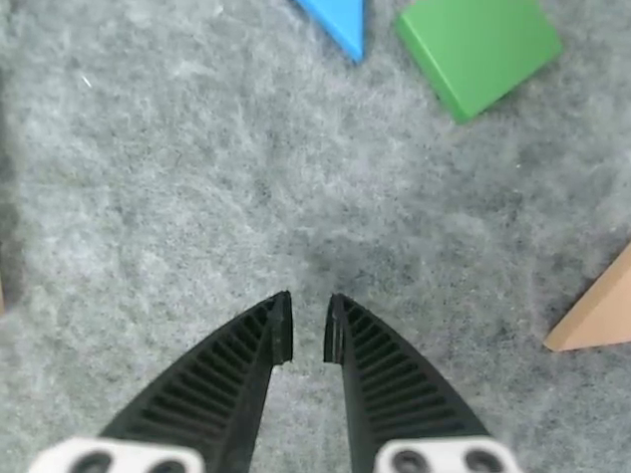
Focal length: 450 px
> I'm wondering how far point column 254, row 184 is from point column 436, row 50. Give it in centimeters. Roughly is fine.
6 cm
> Point column 436, row 50 is how far from the camera, in centimeters? Roughly is fine.
12 cm
> Work out how far point column 586, row 21 is from point column 285, row 114. Give it in centimeters. Roughly is fine.
10 cm
